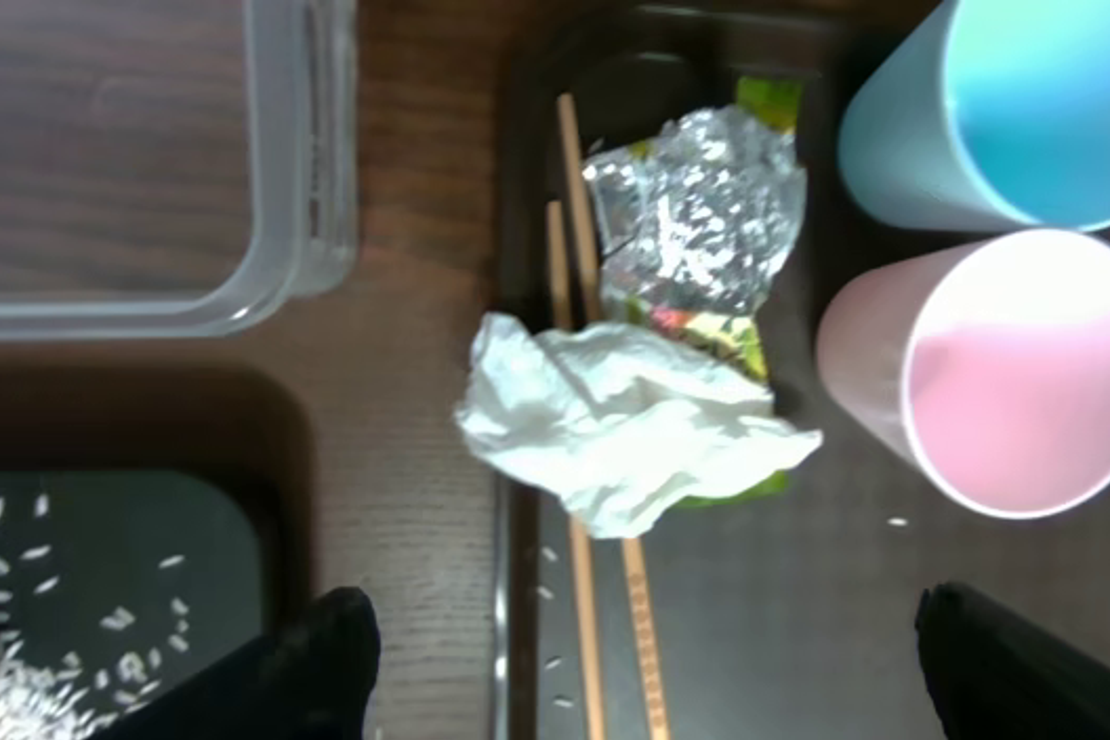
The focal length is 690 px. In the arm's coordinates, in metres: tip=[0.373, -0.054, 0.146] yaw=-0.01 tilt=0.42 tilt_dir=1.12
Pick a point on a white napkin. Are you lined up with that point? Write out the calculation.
White napkin: at (610, 417)
Spot straight below the gripper: (577, 459)
Offset right in the image ~ 0.010 m
Offset up in the image ~ 0.013 m
Image right, in the arm's axes = (cos(yaw), sin(yaw)) = (cos(-0.01), sin(-0.01)) = (1.000, -0.010)
Image up, in the arm's axes = (-sin(yaw), cos(yaw)) = (0.010, 1.000)
Move = offset right * image right + offset up * image up = 0.010 * (1.000, -0.010) + 0.013 * (0.010, 1.000) = (0.010, 0.013) m
New position = tip + move = (0.373, -0.054) + (0.010, 0.013) = (0.383, -0.041) m
Length of the move = sqrt(0.010**2 + 0.013**2) = 0.016 m
Lined up (within 0.02 m)? 0.016 < 0.02, so yes
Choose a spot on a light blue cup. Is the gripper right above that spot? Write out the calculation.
Light blue cup: at (1026, 118)
Spot straight below the gripper: (577, 459)
Offset right in the image ~ 0.146 m
Offset up in the image ~ 0.109 m
Image right, in the arm's axes = (cos(yaw), sin(yaw)) = (cos(-0.01), sin(-0.01)) = (1.000, -0.010)
Image up, in the arm's axes = (-sin(yaw), cos(yaw)) = (0.010, 1.000)
Move = offset right * image right + offset up * image up = 0.146 * (1.000, -0.010) + 0.109 * (0.010, 1.000) = (0.147, 0.108) m
New position = tip + move = (0.373, -0.054) + (0.147, 0.108) = (0.520, 0.054) m
Length of the move = sqrt(0.147**2 + 0.108**2) = 0.182 m
Lined up (within 0.02 m)? 0.182 >= 0.02, so no
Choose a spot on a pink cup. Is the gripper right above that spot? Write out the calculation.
Pink cup: at (993, 343)
Spot straight below the gripper: (577, 459)
Offset right in the image ~ 0.127 m
Offset up in the image ~ 0.036 m
Image right, in the arm's axes = (cos(yaw), sin(yaw)) = (cos(-0.01), sin(-0.01)) = (1.000, -0.010)
Image up, in the arm's axes = (-sin(yaw), cos(yaw)) = (0.010, 1.000)
Move = offset right * image right + offset up * image up = 0.127 * (1.000, -0.010) + 0.036 * (0.010, 1.000) = (0.127, 0.035) m
New position = tip + move = (0.373, -0.054) + (0.127, 0.035) = (0.500, -0.019) m
Length of the move = sqrt(0.127**2 + 0.035**2) = 0.132 m
Lined up (within 0.02 m)? 0.132 >= 0.02, so no
